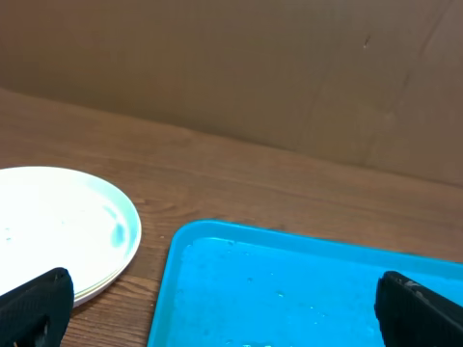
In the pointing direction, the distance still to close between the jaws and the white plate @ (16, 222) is 0.181 metres.
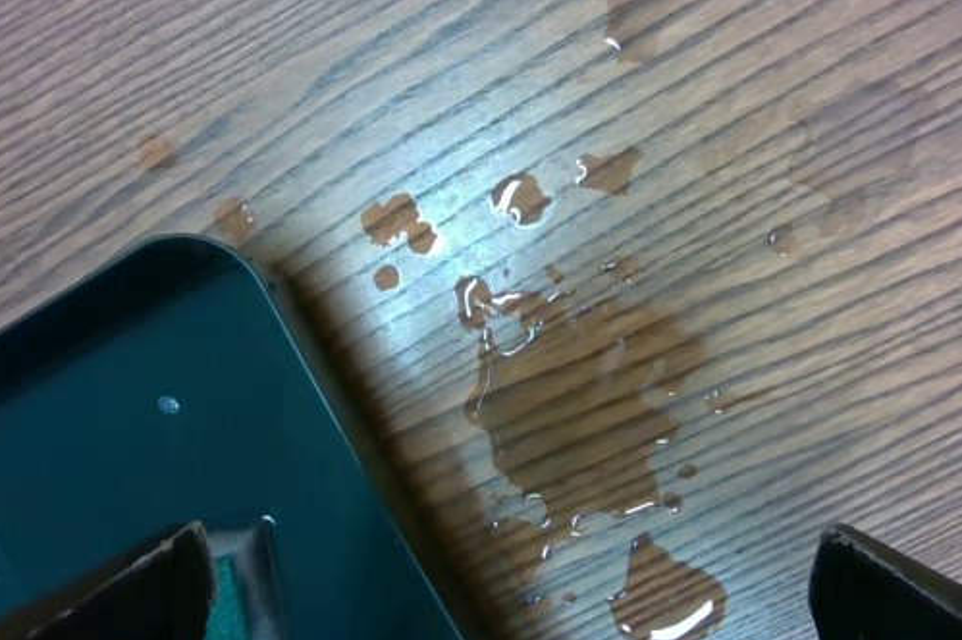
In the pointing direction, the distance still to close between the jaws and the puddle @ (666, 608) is 0.085 metres.
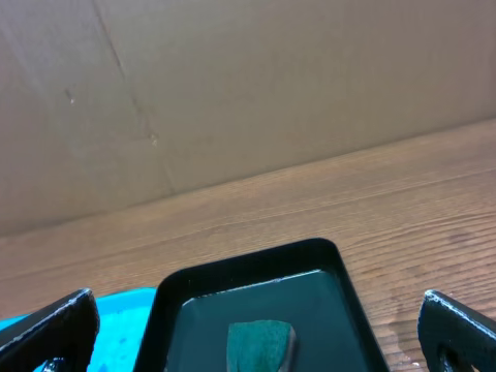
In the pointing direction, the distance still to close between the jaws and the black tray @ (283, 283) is 0.208 metres.
